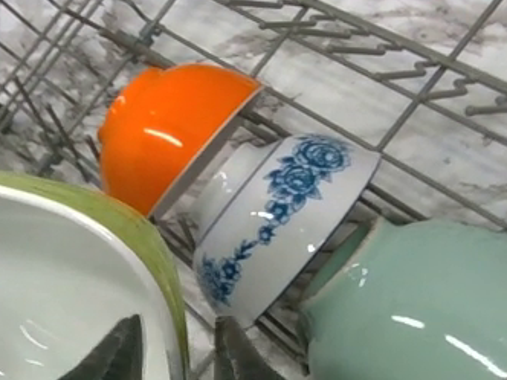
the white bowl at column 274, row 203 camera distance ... 25.9 cm
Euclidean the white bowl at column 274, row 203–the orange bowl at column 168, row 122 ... 8.1 cm
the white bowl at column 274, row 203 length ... 9.4 cm
